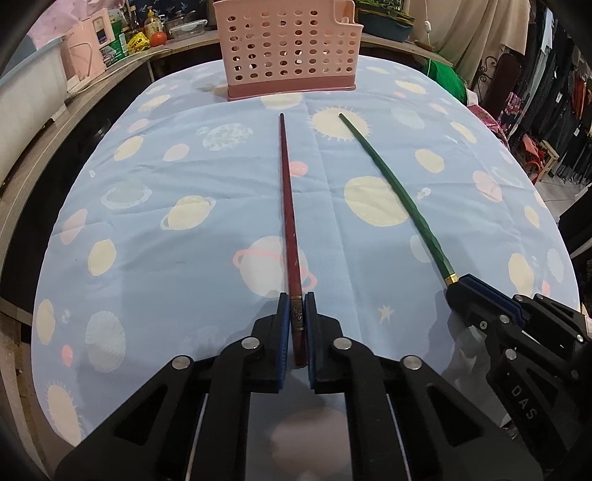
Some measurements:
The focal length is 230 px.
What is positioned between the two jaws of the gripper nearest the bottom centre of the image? The lower end of a dark red stick is between the jaws.
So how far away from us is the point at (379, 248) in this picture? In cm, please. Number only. 14.6
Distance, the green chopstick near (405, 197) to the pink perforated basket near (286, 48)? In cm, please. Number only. 22.2
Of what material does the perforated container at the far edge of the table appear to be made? It appears to be made of plastic.
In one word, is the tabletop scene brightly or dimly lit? Brightly
